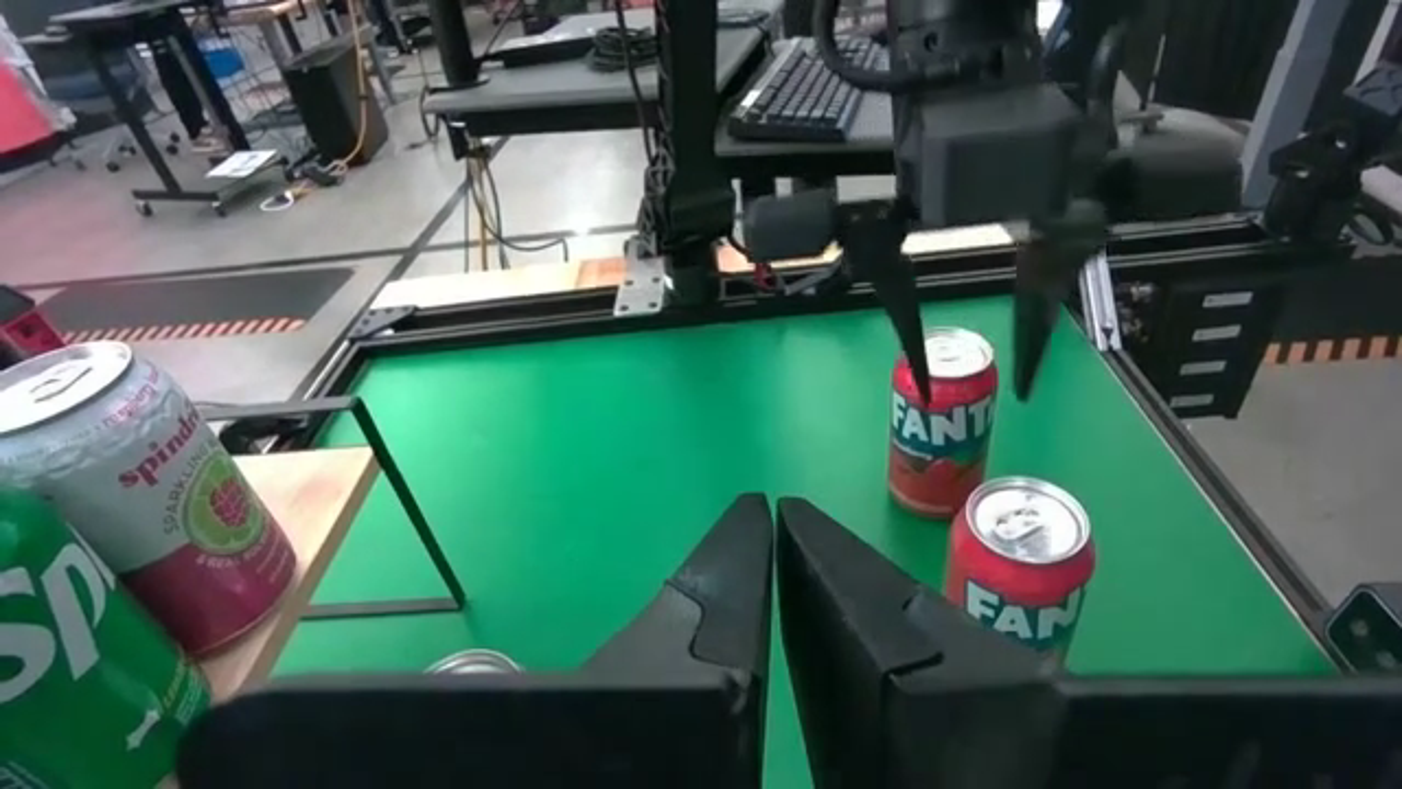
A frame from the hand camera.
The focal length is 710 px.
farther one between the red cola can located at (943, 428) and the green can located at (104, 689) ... the red cola can
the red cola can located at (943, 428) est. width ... 60 millimeters
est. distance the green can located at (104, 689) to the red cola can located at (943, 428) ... 409 millimeters
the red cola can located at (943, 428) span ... 129 millimeters
